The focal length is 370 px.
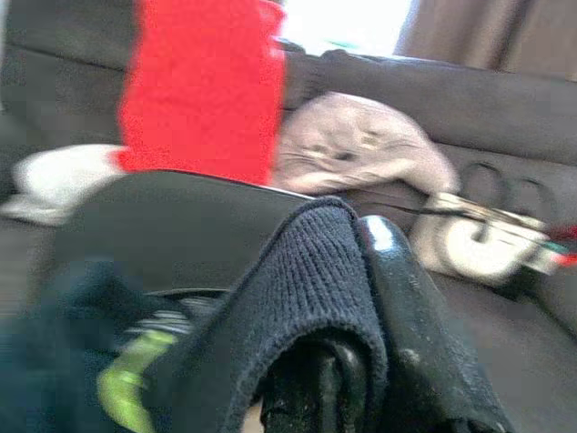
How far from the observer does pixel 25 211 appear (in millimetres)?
762

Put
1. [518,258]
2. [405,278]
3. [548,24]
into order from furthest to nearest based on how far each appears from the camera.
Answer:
[548,24] > [518,258] > [405,278]

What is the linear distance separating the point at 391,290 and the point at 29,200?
0.90 metres

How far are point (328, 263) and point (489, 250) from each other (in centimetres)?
90.5

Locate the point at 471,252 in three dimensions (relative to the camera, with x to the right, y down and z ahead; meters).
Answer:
(0.427, 0.084, 0.849)

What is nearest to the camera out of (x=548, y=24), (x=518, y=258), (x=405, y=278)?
(x=405, y=278)

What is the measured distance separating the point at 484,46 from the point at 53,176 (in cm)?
120.2

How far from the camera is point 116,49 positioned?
2.926ft

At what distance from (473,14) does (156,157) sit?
0.98 metres

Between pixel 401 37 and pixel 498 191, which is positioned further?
pixel 401 37

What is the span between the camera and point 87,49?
0.89 metres

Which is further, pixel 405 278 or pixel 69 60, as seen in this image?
pixel 69 60

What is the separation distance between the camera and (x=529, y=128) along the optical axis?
88.1 cm

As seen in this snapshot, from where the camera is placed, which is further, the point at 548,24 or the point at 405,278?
the point at 548,24

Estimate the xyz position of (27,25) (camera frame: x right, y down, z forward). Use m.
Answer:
(-0.636, -0.467, 0.886)

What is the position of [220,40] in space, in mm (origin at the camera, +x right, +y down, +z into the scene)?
(-157, -408, 838)

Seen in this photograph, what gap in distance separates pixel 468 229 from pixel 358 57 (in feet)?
1.76

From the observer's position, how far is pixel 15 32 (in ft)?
2.92

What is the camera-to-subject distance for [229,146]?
2.796 feet

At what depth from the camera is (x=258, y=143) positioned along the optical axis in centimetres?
87.1

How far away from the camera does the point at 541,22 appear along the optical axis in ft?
3.32

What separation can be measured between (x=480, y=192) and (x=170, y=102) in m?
0.79

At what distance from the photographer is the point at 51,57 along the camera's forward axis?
902mm
